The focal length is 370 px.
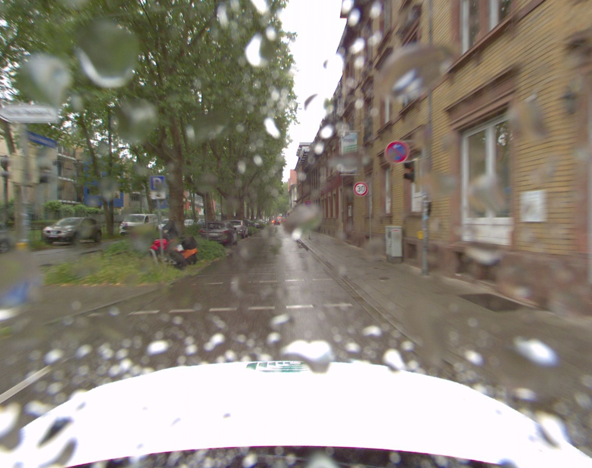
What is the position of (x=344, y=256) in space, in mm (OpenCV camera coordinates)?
(1921, 895, 15368)

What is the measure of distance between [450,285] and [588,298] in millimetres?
2591

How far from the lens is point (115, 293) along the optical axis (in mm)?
8262

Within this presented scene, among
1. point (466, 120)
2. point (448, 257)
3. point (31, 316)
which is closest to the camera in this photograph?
point (31, 316)

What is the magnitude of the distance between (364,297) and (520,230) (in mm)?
3010

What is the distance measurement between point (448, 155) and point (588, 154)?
11.6 feet

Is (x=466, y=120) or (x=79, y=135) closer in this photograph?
(x=79, y=135)

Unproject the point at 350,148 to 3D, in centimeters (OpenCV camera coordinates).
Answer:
(270, -425, 1867)

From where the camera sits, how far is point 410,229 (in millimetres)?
11891

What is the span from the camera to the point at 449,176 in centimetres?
905

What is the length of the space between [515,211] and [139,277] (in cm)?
876

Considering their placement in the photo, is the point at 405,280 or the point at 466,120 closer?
the point at 466,120

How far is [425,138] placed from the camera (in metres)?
10.4

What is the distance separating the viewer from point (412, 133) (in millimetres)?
11178

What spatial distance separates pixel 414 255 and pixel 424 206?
198 centimetres

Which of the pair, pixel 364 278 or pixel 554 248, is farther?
pixel 364 278

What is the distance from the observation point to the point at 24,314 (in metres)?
5.69

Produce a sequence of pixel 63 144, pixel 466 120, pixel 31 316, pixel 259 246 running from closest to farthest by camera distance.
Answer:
pixel 31 316
pixel 63 144
pixel 466 120
pixel 259 246

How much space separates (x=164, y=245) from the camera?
1196cm

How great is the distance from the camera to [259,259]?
1509 cm

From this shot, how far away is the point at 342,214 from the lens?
25096mm

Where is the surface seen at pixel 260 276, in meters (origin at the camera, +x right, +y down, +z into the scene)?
(-1.07, 1.19, 10.62)

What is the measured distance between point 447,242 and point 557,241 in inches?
132
